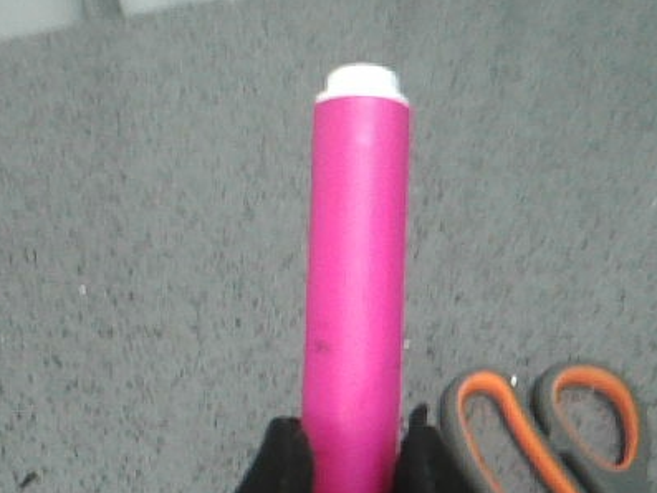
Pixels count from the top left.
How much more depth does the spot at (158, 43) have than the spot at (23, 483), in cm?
19.0
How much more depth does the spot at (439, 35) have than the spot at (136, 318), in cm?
17.5
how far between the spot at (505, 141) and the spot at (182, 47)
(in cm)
19.0
